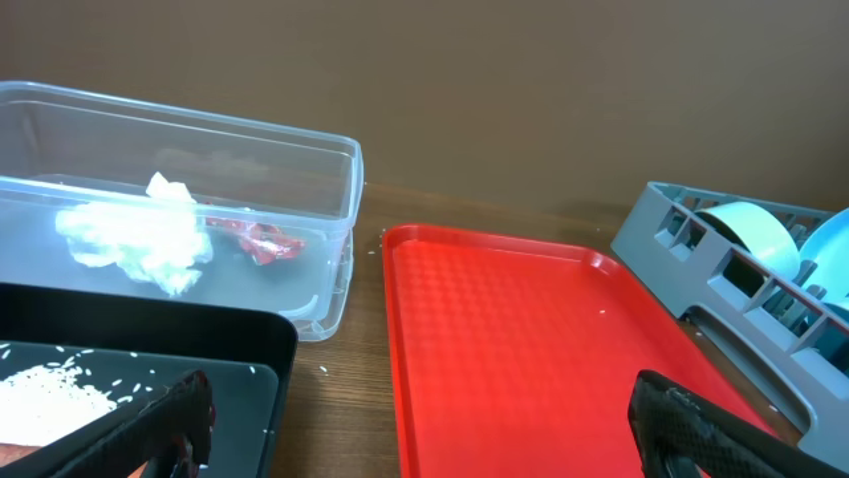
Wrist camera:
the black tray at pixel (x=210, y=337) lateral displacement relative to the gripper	left by 145 millimetres
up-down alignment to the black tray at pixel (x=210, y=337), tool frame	down by 114 millimetres
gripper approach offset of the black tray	159 millimetres
